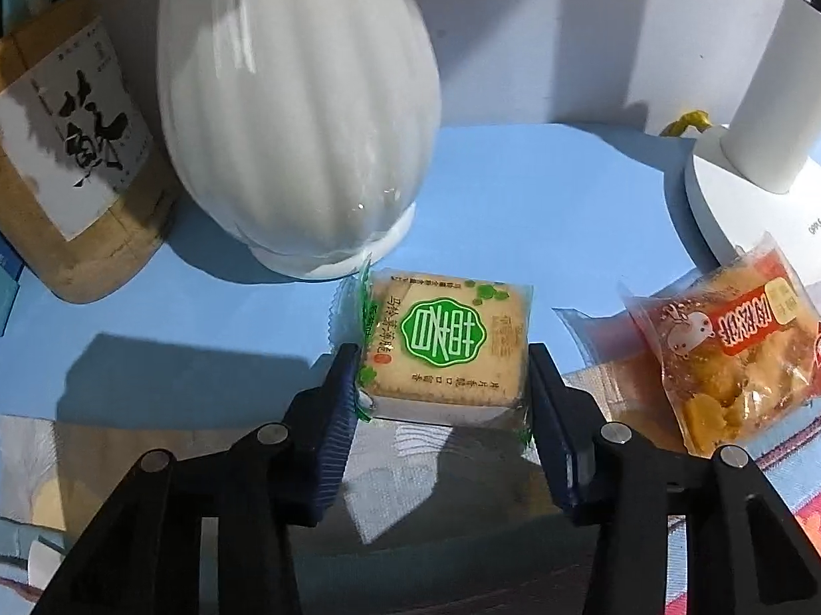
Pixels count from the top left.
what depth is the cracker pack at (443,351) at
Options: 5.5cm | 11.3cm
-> 11.3cm
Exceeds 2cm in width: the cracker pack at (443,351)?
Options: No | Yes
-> Yes
